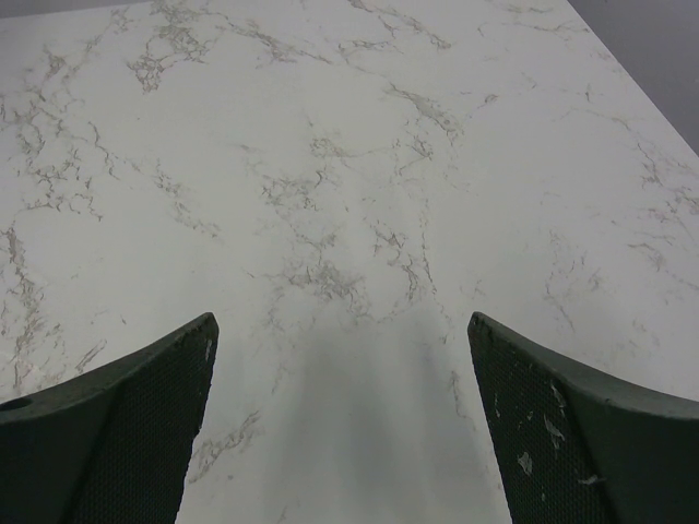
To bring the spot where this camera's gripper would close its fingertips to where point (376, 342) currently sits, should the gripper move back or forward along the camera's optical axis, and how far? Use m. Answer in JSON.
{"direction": "forward", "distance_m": 0.068}

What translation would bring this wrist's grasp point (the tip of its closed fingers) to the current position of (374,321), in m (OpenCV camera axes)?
(0.016, 0.010, 0.075)

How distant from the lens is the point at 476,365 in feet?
0.463

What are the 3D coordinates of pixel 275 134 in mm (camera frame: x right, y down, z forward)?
(-50, -90, 299)

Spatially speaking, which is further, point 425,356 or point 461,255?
point 461,255

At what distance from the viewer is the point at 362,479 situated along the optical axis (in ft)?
0.607

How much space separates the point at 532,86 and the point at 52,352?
1.172ft

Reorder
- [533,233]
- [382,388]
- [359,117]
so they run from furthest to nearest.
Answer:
[359,117], [533,233], [382,388]

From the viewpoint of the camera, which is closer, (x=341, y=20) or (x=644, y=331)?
(x=644, y=331)

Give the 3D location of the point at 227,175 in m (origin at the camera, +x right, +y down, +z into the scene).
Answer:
(-0.079, -0.058, 0.280)

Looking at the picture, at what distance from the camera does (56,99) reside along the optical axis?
0.326m

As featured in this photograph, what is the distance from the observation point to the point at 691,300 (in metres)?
0.225

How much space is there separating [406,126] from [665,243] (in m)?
0.175

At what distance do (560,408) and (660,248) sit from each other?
0.693ft

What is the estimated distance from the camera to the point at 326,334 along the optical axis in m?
0.220

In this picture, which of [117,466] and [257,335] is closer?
[117,466]

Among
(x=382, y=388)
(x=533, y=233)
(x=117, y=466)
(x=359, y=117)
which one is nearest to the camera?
(x=117, y=466)

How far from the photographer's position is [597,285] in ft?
0.758

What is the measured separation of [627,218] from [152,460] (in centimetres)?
27.4

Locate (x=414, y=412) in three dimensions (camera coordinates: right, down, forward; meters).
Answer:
(0.031, 0.070, 0.199)

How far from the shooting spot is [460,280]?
235 millimetres

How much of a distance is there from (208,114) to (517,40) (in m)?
0.257

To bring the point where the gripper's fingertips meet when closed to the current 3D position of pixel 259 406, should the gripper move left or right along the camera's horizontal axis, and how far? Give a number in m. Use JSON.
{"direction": "left", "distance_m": 0.040}

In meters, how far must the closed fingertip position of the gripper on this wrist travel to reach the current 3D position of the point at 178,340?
0.055

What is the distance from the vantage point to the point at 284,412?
20.1 cm

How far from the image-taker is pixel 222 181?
10.91 inches

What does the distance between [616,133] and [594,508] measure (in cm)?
29.1
